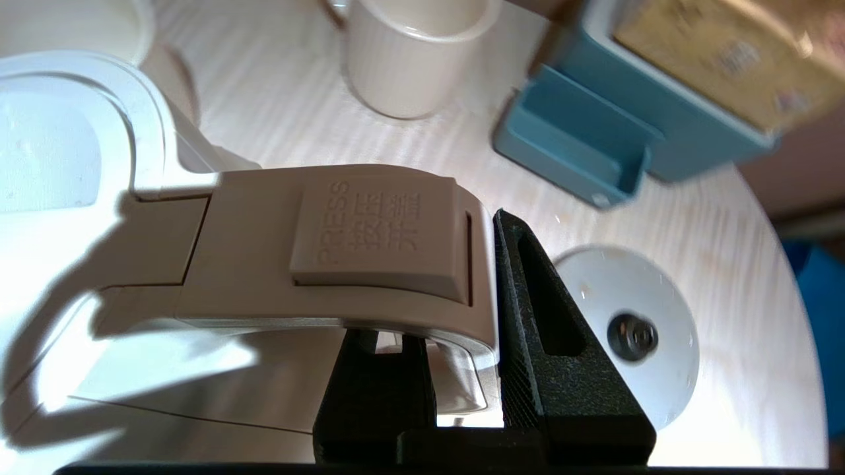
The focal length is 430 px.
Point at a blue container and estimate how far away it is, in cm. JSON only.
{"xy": [568, 134], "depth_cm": 36.8}
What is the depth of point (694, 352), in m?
0.338
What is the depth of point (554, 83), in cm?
32.7
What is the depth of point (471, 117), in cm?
35.5
